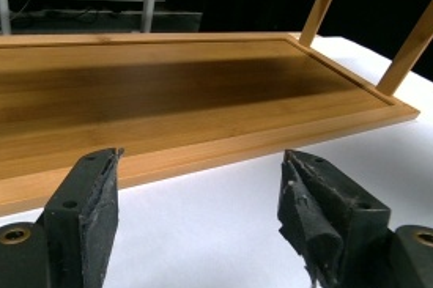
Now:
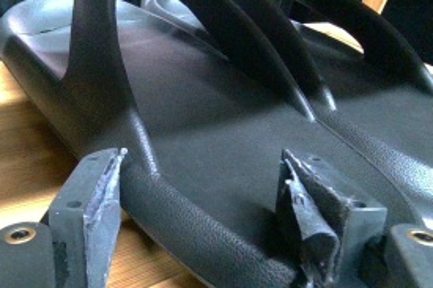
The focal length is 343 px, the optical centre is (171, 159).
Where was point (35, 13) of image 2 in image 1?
out of view
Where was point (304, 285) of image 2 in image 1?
moved
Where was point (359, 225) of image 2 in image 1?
moved
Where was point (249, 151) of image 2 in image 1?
out of view
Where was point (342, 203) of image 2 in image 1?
on the gripper
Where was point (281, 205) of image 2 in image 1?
on the gripper
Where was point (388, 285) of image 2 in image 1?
on the gripper
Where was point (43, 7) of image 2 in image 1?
out of view
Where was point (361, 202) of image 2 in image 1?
on the gripper
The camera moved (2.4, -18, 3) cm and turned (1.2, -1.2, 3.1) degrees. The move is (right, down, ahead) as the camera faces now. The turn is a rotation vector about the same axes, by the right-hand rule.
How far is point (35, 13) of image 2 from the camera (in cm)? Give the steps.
Match in image 1: out of view, so can't triangulate
Depth by eye ≈ 21.6 cm
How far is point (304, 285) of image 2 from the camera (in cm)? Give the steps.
Match in image 1: it moved, so can't triangulate
Depth by eye ≈ 7.8 cm
